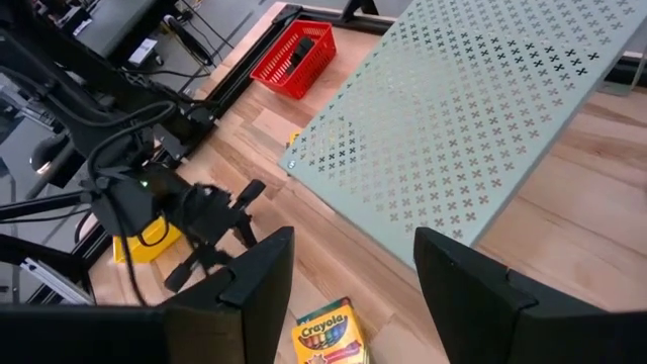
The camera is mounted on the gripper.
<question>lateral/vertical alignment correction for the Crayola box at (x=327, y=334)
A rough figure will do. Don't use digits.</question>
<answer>Left: one centimetre, down: twenty-two centimetres</answer>
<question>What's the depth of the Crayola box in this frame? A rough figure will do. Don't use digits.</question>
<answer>Thirty-five centimetres</answer>
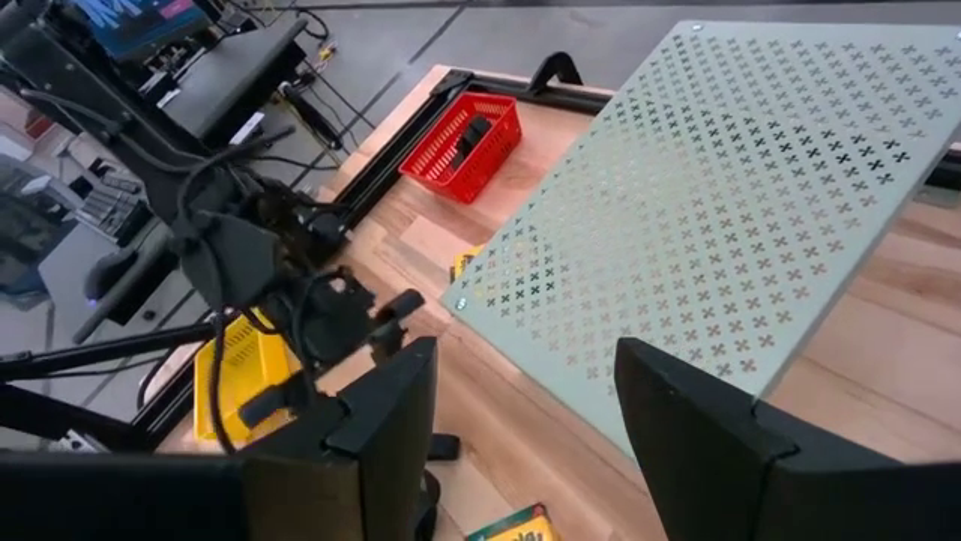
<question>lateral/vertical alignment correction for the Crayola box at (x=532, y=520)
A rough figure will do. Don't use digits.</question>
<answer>Right: three centimetres, down: twenty-four centimetres</answer>
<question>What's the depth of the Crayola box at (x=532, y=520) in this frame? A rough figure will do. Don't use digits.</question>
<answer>Thirty-six centimetres</answer>
